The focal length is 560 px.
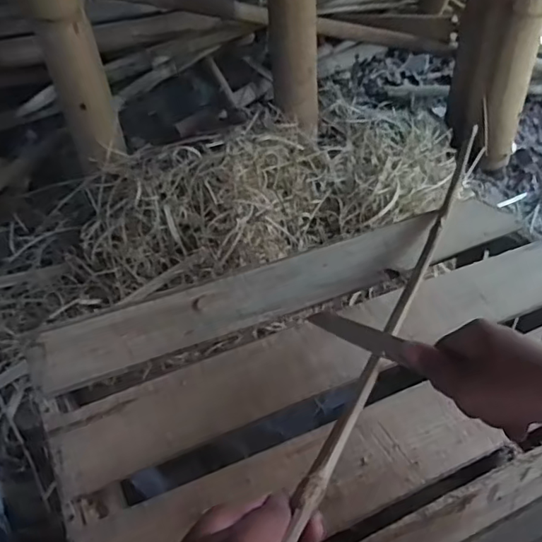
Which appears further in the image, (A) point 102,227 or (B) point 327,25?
(B) point 327,25

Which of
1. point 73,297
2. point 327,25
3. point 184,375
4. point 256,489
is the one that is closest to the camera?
point 256,489

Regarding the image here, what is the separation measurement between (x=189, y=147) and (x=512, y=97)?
79.6 centimetres

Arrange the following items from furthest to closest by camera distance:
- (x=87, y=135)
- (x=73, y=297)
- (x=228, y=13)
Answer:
1. (x=228, y=13)
2. (x=87, y=135)
3. (x=73, y=297)

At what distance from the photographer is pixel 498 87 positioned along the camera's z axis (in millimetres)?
1379

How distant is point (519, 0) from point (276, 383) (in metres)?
1.156

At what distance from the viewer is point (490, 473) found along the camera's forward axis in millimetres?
426

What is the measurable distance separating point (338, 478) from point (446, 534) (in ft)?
0.388

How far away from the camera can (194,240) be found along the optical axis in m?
1.153

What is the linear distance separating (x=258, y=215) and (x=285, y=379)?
2.133 feet

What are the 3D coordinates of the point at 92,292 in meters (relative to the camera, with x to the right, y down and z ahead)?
(-0.332, 0.046, 1.107)

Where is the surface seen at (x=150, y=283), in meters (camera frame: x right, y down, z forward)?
(-0.228, 0.027, 1.116)

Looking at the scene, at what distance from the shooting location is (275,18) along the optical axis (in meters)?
1.246

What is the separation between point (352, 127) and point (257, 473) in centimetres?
109.2

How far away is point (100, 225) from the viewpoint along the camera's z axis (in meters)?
1.159

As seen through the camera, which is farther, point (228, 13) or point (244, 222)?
point (228, 13)

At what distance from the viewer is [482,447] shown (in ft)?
1.454

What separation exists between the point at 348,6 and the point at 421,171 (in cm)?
82.6

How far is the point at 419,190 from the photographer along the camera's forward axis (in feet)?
3.969

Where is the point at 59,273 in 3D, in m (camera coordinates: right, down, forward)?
(-0.406, 0.011, 1.156)

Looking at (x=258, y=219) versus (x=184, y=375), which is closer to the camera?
(x=184, y=375)

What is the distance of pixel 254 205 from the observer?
3.723 feet

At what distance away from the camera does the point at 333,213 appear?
1.192 metres
